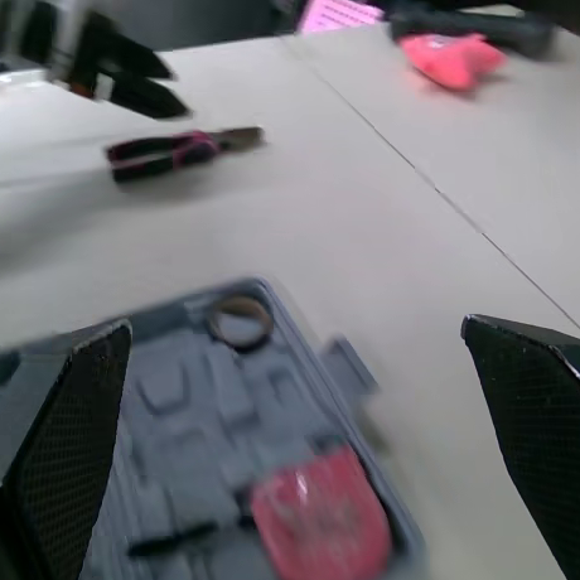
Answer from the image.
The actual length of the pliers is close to 15.3 cm.
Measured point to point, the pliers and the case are 32.7 cm apart.
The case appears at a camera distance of 24.5 cm.
